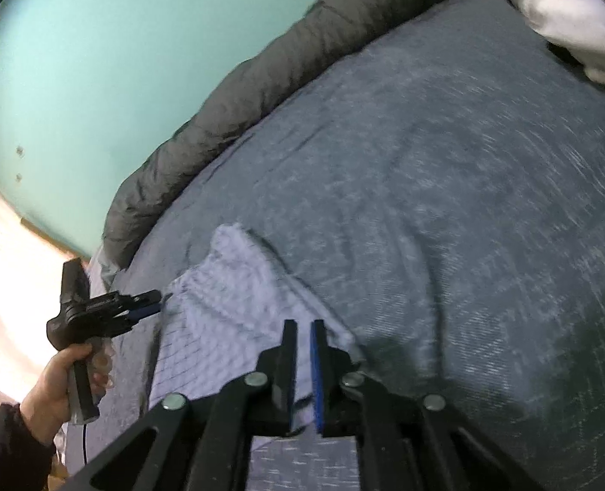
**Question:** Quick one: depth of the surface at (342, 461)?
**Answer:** About 10.7 cm from the camera.

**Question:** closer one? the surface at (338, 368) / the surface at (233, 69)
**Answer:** The surface at (338, 368) is the nearer one.

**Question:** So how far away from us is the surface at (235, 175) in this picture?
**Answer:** Somewhere near 54.8 cm.

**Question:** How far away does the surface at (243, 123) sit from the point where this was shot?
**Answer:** 70.2 cm from the camera.

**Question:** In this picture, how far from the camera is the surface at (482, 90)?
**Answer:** Around 18.8 cm.

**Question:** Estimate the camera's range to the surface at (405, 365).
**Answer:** About 12.0 cm from the camera.

